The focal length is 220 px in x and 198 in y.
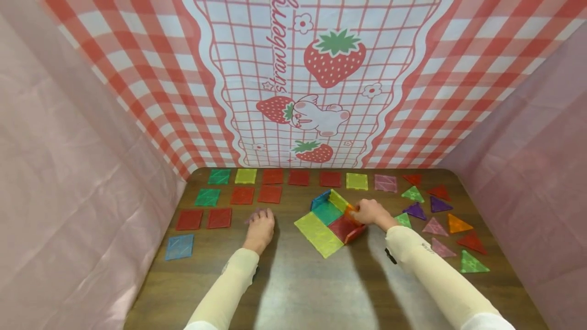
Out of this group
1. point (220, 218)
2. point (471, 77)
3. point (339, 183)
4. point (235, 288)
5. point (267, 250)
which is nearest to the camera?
point (235, 288)

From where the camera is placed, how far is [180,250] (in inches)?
25.61

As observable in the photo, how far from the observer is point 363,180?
81.2 cm

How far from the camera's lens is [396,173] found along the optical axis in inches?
32.86

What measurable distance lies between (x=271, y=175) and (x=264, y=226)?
11.12 inches

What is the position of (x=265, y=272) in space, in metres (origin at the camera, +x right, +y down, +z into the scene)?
(-0.063, 0.332, 0.615)

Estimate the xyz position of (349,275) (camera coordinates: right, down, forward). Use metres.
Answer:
(0.165, 0.330, 0.599)

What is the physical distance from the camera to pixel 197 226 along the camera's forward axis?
70.6cm

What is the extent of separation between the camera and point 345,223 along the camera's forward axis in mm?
691

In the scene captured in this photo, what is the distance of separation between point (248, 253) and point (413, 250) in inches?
13.77

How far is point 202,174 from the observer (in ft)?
2.825

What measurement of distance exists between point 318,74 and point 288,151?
13.17 inches

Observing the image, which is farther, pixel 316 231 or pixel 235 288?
pixel 316 231

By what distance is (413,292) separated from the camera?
56.8cm

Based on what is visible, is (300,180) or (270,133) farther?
(300,180)

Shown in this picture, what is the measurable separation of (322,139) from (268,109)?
0.677ft

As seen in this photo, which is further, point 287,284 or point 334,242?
point 334,242

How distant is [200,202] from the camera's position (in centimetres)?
76.3

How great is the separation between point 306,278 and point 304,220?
0.595 feet

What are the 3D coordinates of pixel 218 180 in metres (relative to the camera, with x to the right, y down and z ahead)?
(-0.263, 0.068, 0.835)

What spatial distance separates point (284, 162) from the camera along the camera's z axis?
0.835m

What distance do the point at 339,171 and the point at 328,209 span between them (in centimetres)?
18.3

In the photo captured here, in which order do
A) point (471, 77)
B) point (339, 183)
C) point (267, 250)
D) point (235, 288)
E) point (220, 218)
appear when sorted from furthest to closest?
point (339, 183) → point (220, 218) → point (267, 250) → point (471, 77) → point (235, 288)
